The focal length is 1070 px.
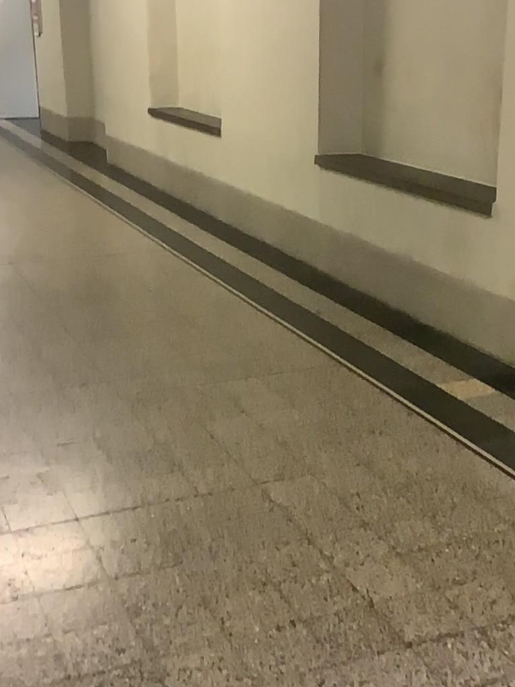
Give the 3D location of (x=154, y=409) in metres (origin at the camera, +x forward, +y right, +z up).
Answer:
(4.17, -0.40, -0.25)

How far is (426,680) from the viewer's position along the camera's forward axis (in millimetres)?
2508

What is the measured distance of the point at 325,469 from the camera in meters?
3.64

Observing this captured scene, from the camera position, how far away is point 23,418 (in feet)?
13.4

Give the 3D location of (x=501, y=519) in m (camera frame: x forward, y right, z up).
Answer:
(3.28, 0.75, -0.54)

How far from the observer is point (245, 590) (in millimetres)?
2895

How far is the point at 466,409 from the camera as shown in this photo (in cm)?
420

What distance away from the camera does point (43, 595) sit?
288cm

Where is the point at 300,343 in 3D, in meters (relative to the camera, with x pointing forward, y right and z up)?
(4.99, 0.20, 0.00)

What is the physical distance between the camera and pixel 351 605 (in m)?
2.82

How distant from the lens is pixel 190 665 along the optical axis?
2578 mm

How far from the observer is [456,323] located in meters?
4.97
